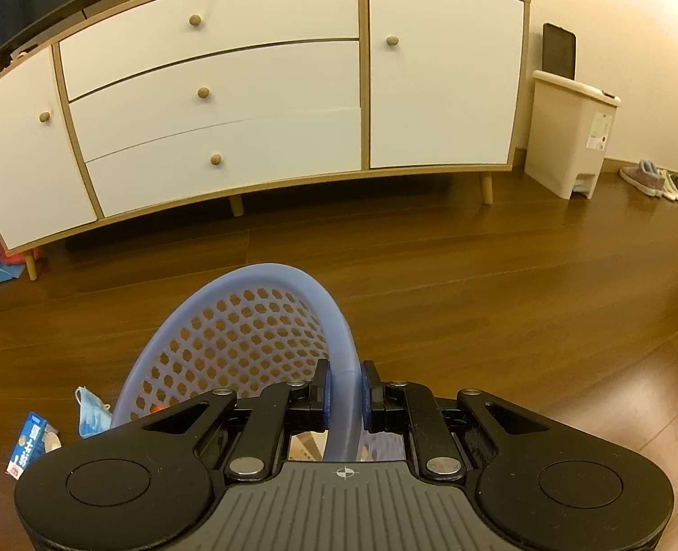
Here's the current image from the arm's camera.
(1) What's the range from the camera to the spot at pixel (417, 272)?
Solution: 588 mm.
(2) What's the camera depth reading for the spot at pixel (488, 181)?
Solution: 757 mm.
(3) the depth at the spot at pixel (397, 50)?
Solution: 509 mm.
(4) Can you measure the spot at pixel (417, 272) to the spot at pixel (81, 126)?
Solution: 768 mm.
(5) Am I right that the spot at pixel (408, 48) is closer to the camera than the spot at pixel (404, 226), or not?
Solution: Yes.
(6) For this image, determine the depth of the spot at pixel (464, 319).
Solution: 496 mm.
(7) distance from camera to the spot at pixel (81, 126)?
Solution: 473 mm.
